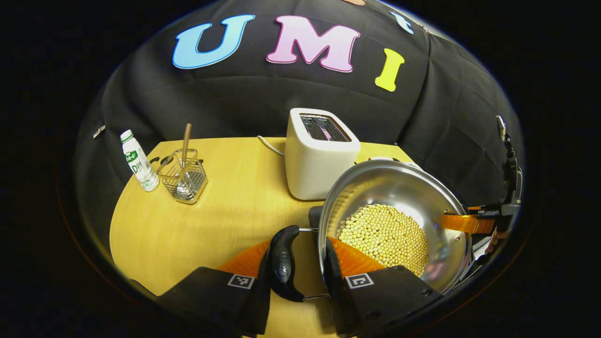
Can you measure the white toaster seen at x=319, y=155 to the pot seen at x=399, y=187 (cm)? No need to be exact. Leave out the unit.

16

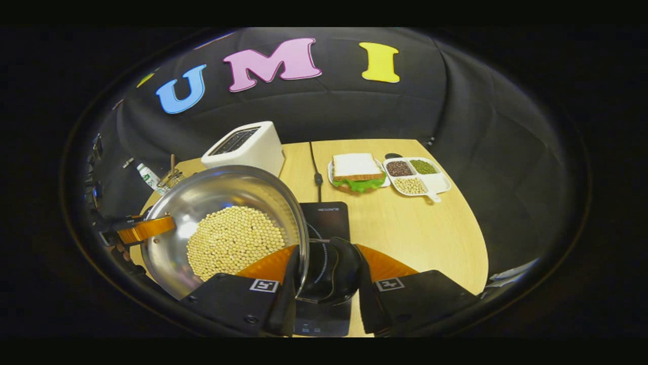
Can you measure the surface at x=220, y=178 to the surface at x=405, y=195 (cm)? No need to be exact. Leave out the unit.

35

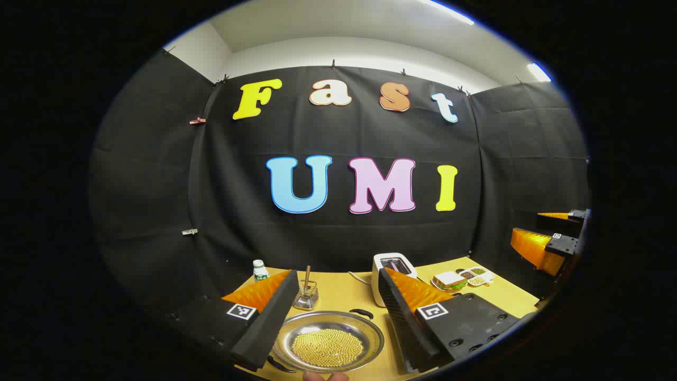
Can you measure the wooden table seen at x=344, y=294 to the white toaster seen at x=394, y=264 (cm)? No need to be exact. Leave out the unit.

24

